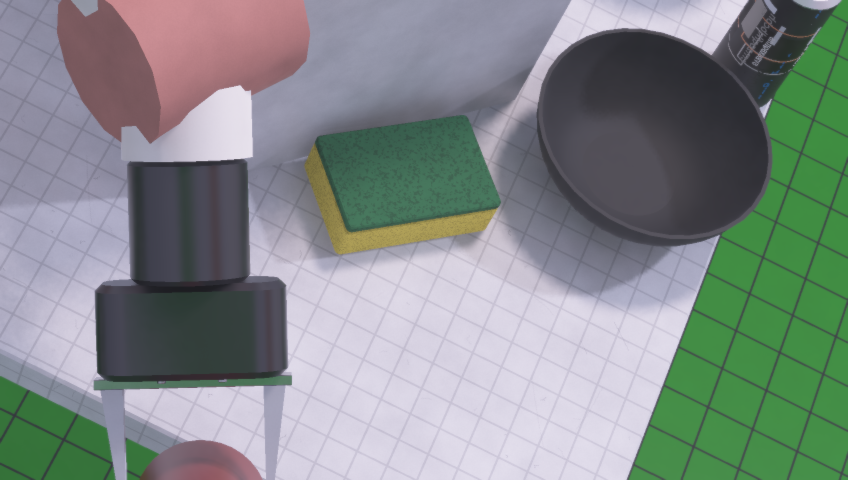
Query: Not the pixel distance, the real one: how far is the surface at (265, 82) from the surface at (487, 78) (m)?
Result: 0.34 meters
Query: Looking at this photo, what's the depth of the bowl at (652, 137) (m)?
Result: 1.85 meters
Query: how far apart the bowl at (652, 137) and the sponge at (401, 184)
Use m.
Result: 0.21 meters
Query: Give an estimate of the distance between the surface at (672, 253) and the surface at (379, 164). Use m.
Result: 0.22 meters
